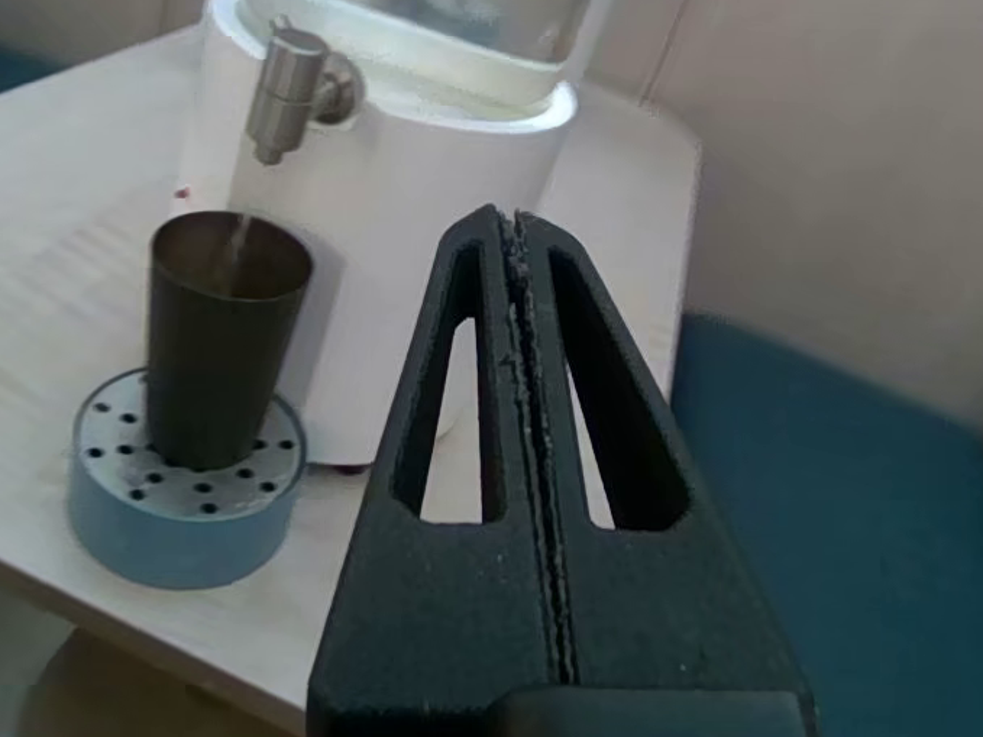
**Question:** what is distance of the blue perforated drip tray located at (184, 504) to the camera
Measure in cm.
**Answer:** That's 45.0 cm.

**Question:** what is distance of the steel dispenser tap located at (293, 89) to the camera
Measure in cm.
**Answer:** That's 39.6 cm.

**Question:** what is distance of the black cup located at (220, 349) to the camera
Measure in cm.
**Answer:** That's 42.9 cm.

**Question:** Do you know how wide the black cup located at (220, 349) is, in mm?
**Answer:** I'd say 66 mm.

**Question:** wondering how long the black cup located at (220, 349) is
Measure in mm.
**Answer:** Around 131 mm, longest side.

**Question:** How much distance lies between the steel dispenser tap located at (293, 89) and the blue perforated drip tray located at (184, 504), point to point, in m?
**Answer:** roughly 0.205 m

